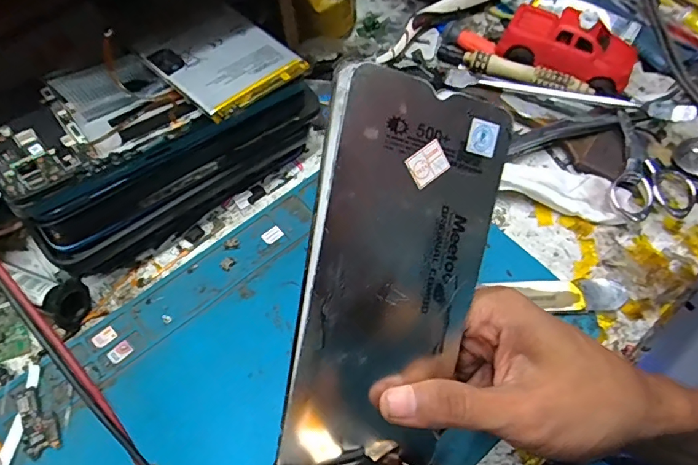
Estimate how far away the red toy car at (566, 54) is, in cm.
33.6
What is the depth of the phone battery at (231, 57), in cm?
25.3
